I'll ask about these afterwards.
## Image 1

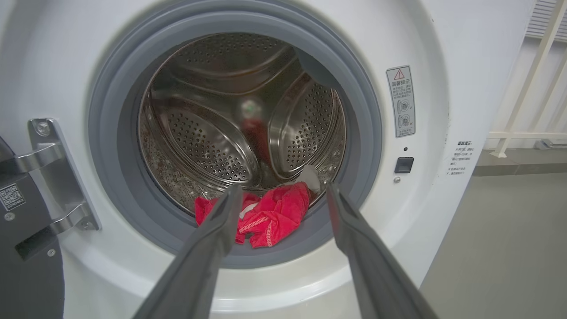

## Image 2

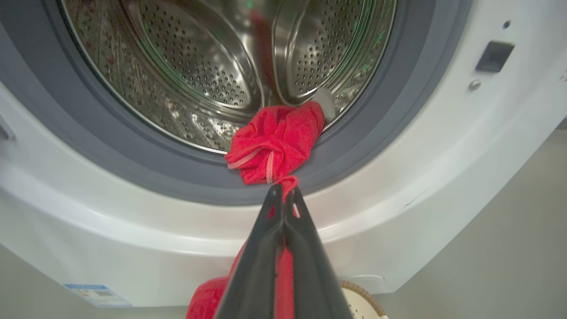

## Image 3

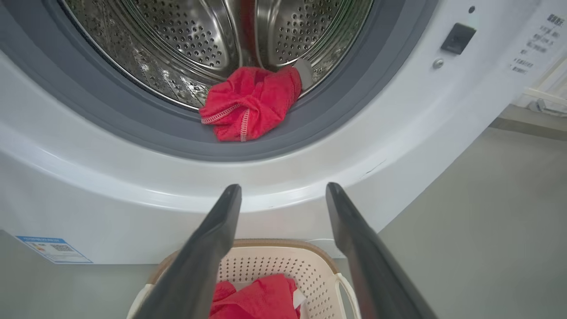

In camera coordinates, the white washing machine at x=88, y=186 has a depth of two hundred forty-eight millimetres.
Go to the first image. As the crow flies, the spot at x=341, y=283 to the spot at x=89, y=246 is three hundred seventy-one millimetres.
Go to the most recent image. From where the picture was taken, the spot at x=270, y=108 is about two hundred thirty-nine millimetres away.
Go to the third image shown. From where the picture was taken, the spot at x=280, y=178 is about two hundred ninety-nine millimetres away.
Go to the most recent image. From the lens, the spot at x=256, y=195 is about three hundred ten millimetres away.
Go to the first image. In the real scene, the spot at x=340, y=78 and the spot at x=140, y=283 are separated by three hundred eighty-nine millimetres, point to point.
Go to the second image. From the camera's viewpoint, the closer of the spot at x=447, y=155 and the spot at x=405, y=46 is the spot at x=405, y=46.
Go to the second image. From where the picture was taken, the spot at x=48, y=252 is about two hundred eighty-two millimetres away.
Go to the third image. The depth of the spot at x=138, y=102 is two hundred thirty-eight millimetres.
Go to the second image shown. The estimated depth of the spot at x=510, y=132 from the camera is one hundred ninety-eight millimetres.
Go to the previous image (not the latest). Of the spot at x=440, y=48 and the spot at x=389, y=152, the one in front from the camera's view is the spot at x=440, y=48.
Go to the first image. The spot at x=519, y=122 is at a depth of one thousand three hundred twenty-five millimetres.
